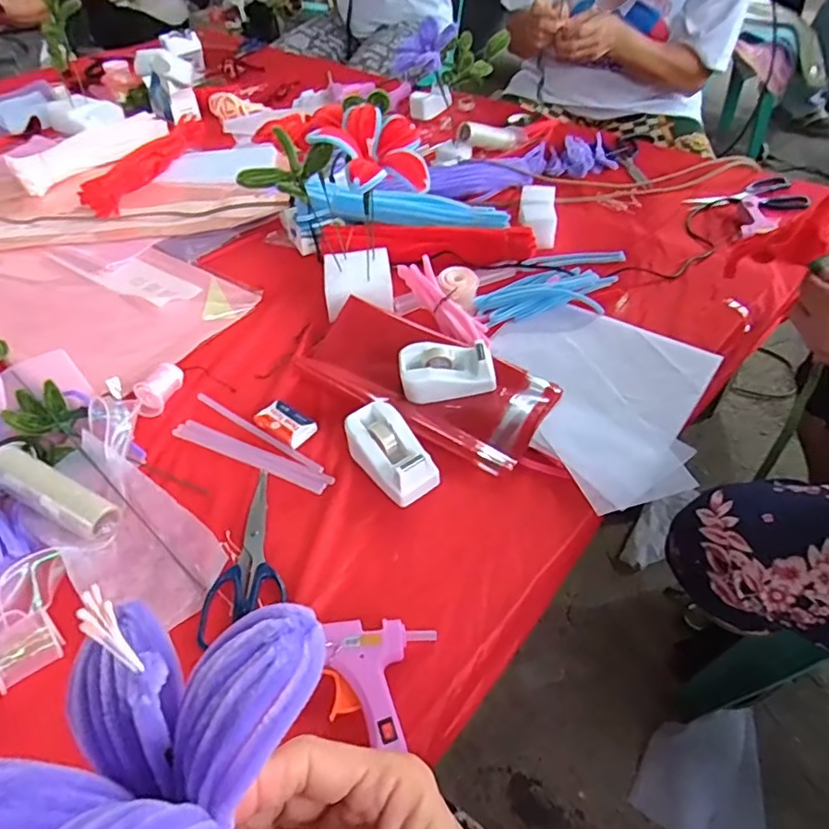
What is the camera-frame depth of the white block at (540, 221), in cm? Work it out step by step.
Edge pixels: (539, 185), (539, 249)
Physical size parallel to the image plane: about 9.6 cm
Size in the image = 249 - 185 = 64 px
Focal length: about 570 px
Distance = focal length * physical size / size in the image = 570 * 9.6 / 64 = 85.5 cm
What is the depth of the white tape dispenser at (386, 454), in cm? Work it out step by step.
Edge pixels: (357, 409), (420, 498)
Physical size parallel to the image plane: about 10.7 cm
Size in the image = sqrt((420 - 357)^2 + (498 - 409)^2) = 109 px
Distance = focal length * physical size / size in the image = 570 * 10.7 / 109 = 56.0 cm
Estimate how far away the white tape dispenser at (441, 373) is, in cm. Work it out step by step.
Edge pixels: (400, 377), (493, 361)
Physical size parallel to the image plane: about 10.4 cm
Size in the image = sqrt((493 - 400)^2 + (377 - 361)^2) = 94 px
Distance = focal length * physical size / size in the image = 570 * 10.4 / 94 = 63.1 cm
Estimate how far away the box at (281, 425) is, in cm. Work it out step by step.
Edge pixels: (261, 409), (309, 439)
Physical size parallel to the image plane: about 6.1 cm
Size in the image = sqrt((309 - 261)^2 + (439 - 409)^2) = 57 px
Distance = focal length * physical size / size in the image = 570 * 6.1 / 57 = 61.0 cm
